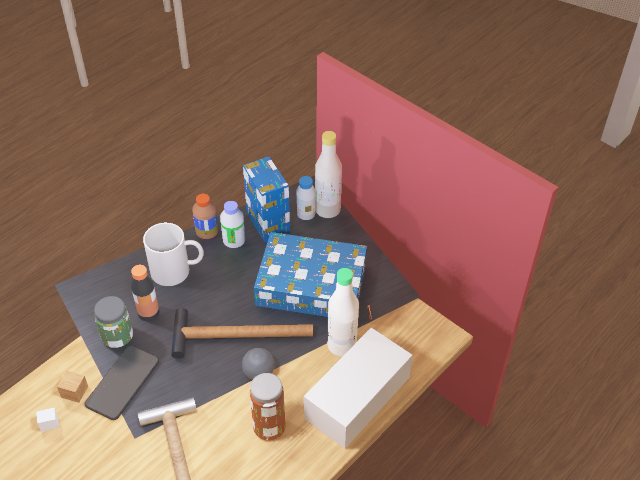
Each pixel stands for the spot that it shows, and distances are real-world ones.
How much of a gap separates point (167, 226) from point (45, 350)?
0.850 meters

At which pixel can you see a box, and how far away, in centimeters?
[266, 198], 196.1 centimeters

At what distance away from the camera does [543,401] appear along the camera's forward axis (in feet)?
8.157

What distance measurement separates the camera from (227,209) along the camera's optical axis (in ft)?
6.496

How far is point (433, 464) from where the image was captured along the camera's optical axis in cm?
236.1

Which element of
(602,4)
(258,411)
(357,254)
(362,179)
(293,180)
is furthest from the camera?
(602,4)

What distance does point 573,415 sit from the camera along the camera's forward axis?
2458 millimetres

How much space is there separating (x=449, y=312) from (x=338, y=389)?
605 mm

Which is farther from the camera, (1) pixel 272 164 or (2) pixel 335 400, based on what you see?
(1) pixel 272 164

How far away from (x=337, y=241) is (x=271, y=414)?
533 millimetres

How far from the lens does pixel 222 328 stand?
1.877 metres

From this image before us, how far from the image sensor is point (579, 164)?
3.100 metres

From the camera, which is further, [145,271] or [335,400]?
[145,271]

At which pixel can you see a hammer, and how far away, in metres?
(228, 332), 1.874 metres

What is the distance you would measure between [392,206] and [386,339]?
457mm

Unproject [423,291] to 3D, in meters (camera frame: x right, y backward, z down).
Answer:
(0.259, -2.267, 0.129)

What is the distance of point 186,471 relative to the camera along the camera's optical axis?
5.475ft

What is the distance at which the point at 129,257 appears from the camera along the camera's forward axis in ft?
6.678

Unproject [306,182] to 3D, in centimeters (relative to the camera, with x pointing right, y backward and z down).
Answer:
(-3.0, -204.2, -12.9)
